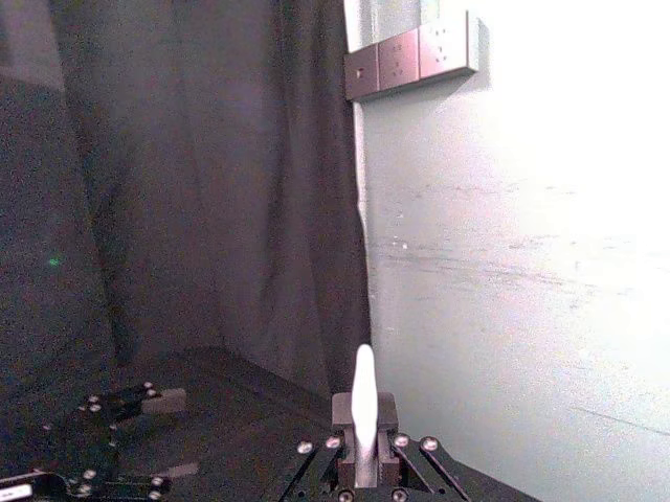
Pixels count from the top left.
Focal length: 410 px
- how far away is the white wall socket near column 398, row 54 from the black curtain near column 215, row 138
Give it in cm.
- Just about 36.1 centimetres.
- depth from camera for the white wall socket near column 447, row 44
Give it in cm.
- The depth is 65.4 centimetres.
